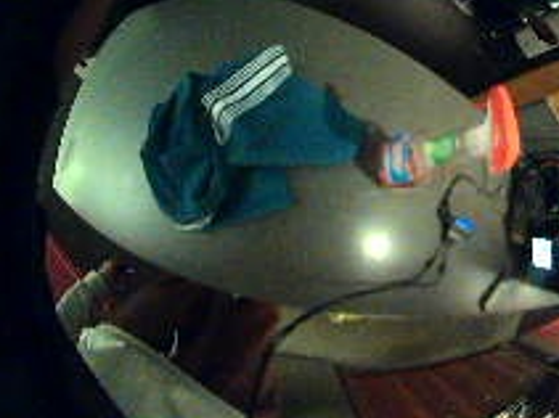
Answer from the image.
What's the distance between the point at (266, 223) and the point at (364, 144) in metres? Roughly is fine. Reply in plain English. The vector from the point at (266, 223) to the point at (364, 144) has a length of 0.24 metres.
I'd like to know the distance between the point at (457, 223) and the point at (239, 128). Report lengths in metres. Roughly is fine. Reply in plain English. The point at (457, 223) and the point at (239, 128) are 0.49 metres apart.
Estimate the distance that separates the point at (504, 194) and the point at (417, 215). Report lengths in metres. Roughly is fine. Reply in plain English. The estimated distance from the point at (417, 215) to the point at (504, 194) is 0.35 metres.
